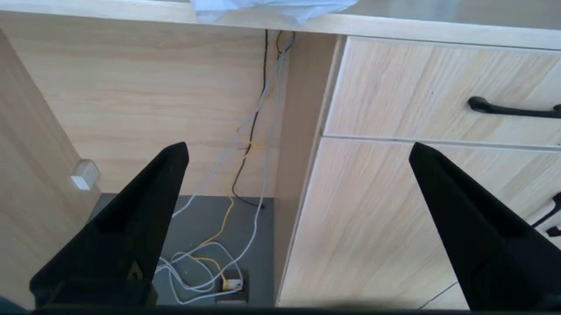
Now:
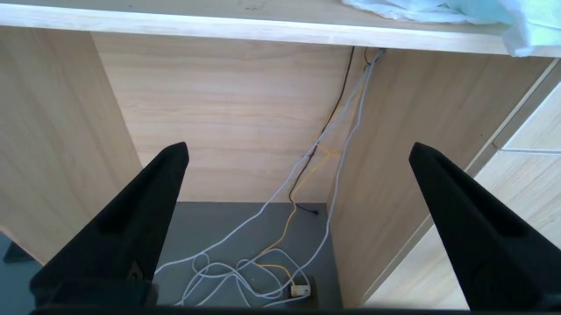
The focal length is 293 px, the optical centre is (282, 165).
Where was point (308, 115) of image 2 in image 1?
[236, 106]
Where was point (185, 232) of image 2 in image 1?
hidden
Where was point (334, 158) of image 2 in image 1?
[271, 152]
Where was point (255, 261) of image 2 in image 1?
[191, 254]
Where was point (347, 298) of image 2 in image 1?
[275, 294]
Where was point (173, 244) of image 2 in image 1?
hidden
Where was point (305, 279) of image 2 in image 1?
[238, 273]
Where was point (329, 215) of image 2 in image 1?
[273, 209]
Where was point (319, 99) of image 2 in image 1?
[243, 90]
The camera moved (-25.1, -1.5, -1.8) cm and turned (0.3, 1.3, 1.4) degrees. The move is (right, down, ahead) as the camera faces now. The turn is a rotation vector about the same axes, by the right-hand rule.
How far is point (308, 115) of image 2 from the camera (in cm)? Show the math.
In image 1: (236, 106)
Lens distortion: small
Corrected for the turn = (236, 106) rotated by (-0.3, -1.3, -1.4) degrees = (228, 109)
Parallax in x = 228 − 308 = -80 px
Pixels from centre = 228 − 282 = -54 px
Depth = (focal length × move right − pixels from centre × move ahead) / parallax = (293 × (-25.1) − (-54) × (-1.8)) / (-80) = (-7354.3 − 97.2) / (-80) = -7451.5 / (-80) = 93.1 cm
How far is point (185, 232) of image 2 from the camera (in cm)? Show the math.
In image 1: hidden, so can't triangulate
Depth by eye ≈ 113.7 cm
